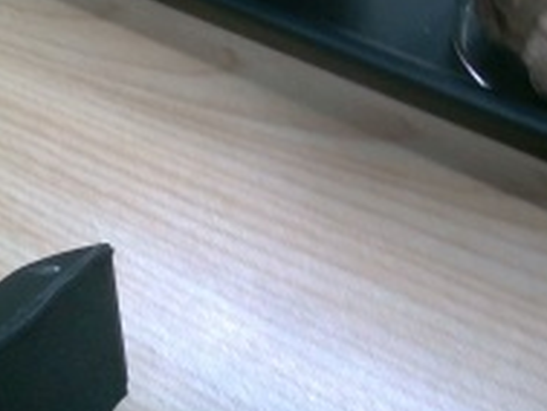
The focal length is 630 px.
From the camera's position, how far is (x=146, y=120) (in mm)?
156

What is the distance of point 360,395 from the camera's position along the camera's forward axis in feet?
0.358

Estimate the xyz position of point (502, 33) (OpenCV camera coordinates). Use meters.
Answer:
(0.048, -0.036, 0.127)

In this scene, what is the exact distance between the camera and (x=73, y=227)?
13.9cm

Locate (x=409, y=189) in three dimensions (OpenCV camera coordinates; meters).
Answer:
(0.030, -0.003, 0.135)

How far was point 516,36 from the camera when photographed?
0.124 meters

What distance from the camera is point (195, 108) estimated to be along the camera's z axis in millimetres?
157

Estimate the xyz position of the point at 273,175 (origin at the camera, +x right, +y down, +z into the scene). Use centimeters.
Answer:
(0.1, -0.7, 14.2)

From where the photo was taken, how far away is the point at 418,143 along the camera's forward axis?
0.142 m

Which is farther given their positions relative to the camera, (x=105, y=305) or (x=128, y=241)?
(x=128, y=241)

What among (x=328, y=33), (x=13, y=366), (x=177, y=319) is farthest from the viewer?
(x=328, y=33)

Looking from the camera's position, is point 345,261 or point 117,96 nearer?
point 345,261

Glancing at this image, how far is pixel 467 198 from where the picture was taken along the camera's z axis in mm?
131

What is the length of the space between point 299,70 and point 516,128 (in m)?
0.059

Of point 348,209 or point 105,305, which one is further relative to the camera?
point 348,209

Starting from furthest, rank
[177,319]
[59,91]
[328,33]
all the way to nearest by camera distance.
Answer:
[59,91] → [328,33] → [177,319]

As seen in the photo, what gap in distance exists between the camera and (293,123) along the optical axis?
151 millimetres

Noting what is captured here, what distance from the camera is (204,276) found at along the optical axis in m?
0.128

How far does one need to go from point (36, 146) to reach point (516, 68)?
0.359ft

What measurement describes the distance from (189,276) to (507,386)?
6.4 cm

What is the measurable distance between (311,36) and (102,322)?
8.8 centimetres

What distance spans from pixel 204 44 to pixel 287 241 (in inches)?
2.63

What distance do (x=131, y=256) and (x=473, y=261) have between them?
0.069 m
